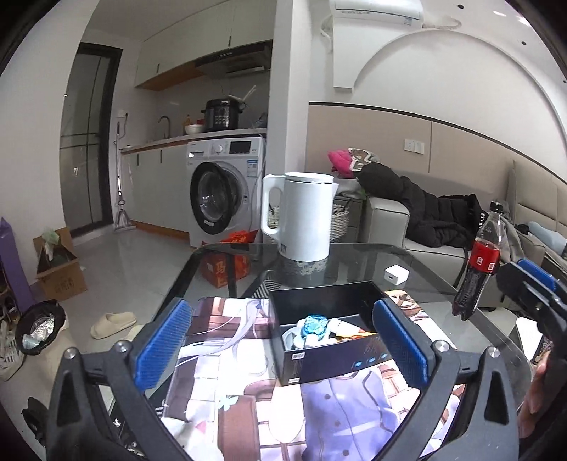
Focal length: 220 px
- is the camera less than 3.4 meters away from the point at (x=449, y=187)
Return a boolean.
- True
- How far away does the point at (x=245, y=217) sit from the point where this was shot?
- Roughly 1.41 meters
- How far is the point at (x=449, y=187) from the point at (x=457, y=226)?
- Roughly 0.68 meters
